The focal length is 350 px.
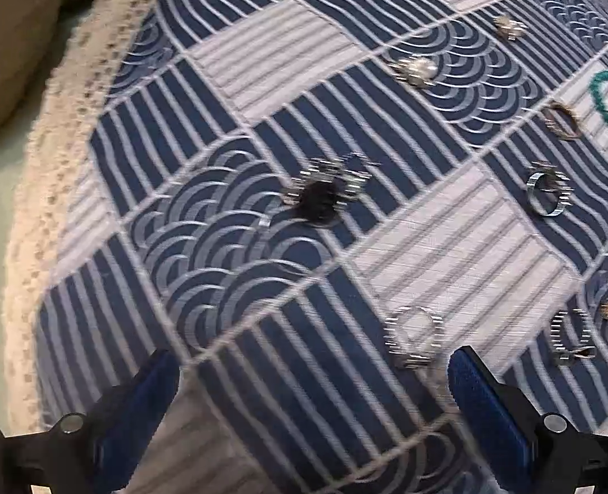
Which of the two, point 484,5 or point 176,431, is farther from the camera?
point 484,5

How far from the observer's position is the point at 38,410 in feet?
0.417

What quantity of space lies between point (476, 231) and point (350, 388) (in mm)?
80

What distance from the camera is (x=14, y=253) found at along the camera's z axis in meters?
0.141

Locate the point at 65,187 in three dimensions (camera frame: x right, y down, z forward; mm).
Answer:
(-130, -33, 155)

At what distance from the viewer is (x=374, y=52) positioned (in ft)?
0.515

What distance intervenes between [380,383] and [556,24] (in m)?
0.255

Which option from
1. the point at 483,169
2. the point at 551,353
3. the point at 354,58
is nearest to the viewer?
the point at 551,353

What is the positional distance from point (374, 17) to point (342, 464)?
22.2 cm

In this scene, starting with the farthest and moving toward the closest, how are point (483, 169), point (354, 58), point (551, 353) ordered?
1. point (354, 58)
2. point (483, 169)
3. point (551, 353)

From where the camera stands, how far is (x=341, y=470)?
0.113 metres

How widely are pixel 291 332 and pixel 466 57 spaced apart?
16.4 cm

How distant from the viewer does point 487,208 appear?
0.429ft

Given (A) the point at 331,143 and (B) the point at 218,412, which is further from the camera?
(A) the point at 331,143

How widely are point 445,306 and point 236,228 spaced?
0.088 metres

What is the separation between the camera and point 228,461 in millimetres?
116

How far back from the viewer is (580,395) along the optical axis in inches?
4.18

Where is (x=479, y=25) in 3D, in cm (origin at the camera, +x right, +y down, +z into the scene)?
(10.4, -13.4, 15.8)

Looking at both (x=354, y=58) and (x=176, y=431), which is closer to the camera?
(x=176, y=431)

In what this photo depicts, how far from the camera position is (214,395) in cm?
12.4

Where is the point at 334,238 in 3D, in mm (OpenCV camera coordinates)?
(12, -3, 135)

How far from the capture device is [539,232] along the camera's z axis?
0.126m

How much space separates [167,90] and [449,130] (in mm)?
145
